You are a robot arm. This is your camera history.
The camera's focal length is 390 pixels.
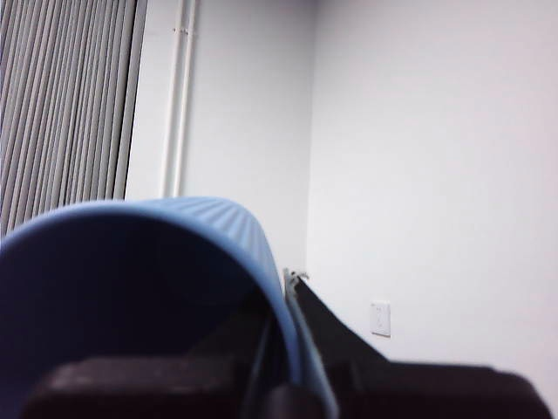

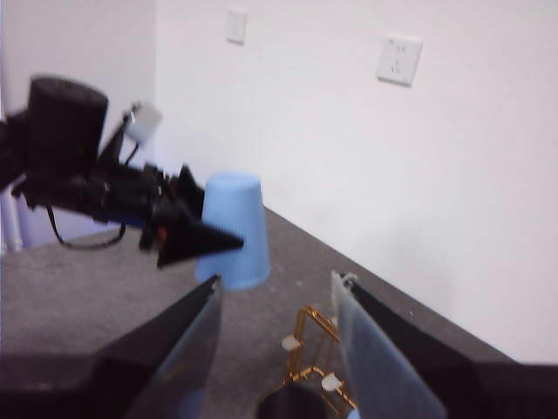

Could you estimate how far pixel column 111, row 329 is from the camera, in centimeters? ~70.6 centimetres.
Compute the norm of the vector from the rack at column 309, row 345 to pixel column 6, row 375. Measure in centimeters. ~73.5 centimetres.
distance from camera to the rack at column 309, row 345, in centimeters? ~74.4 centimetres.
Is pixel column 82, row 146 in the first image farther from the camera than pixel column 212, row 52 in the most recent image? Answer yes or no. Yes.
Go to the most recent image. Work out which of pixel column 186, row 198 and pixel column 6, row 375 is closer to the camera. Pixel column 6, row 375.
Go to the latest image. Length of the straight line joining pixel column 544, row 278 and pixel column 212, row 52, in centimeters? ~101.1 centimetres.
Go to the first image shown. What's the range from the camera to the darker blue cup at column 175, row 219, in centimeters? ~9.6 centimetres.
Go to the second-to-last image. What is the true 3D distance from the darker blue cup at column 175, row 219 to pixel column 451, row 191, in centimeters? ~101.6 centimetres.
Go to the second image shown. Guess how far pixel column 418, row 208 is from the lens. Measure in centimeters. ~85.9 centimetres.
